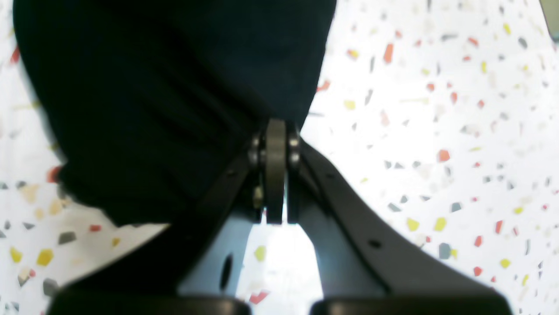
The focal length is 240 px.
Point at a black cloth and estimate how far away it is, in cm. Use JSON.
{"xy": [174, 88], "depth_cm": 17.4}
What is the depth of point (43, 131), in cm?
17.4
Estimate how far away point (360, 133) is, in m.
0.204
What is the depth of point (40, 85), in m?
0.172
